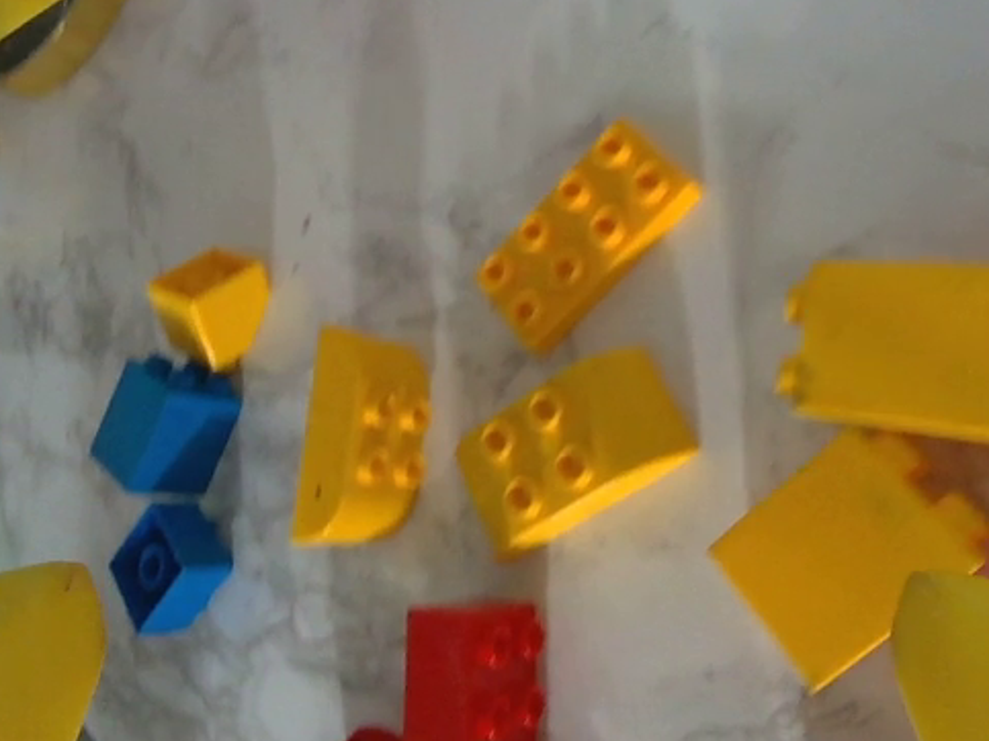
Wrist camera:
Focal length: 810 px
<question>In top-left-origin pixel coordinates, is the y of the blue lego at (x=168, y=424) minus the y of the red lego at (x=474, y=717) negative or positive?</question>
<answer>negative</answer>
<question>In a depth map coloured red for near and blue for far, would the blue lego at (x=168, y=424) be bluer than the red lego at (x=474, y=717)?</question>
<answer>yes</answer>
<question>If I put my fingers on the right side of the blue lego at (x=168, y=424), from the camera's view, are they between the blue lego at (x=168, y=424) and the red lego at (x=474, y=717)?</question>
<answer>yes</answer>
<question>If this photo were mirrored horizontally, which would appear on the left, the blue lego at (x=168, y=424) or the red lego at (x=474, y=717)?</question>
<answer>the red lego</answer>
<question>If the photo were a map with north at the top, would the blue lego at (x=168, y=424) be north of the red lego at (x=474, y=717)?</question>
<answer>yes</answer>
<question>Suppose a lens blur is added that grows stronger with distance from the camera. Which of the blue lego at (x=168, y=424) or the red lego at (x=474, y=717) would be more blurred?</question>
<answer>the blue lego</answer>
